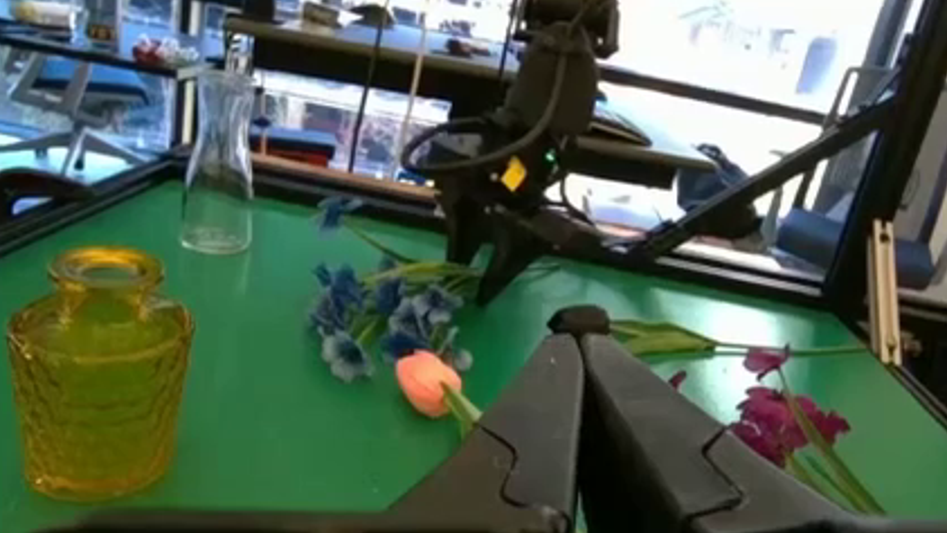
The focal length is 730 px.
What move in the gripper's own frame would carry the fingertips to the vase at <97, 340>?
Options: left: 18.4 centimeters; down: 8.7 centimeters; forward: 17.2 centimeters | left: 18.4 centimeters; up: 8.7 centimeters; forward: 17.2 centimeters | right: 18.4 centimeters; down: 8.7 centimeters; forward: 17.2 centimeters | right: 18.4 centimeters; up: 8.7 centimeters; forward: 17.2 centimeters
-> left: 18.4 centimeters; down: 8.7 centimeters; forward: 17.2 centimeters
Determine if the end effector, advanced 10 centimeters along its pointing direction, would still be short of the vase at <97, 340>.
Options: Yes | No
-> Yes
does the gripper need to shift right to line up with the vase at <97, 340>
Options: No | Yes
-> No
